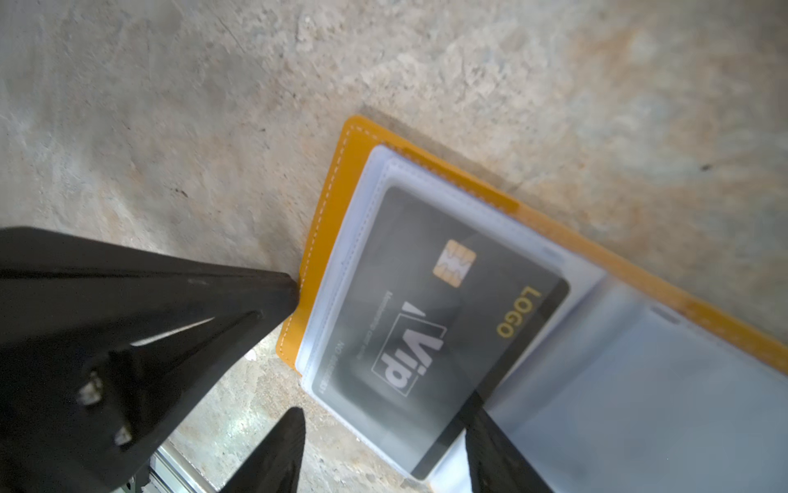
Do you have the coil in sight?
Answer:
No.
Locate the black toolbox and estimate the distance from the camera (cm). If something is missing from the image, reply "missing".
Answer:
missing
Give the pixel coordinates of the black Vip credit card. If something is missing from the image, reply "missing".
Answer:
(x=427, y=324)
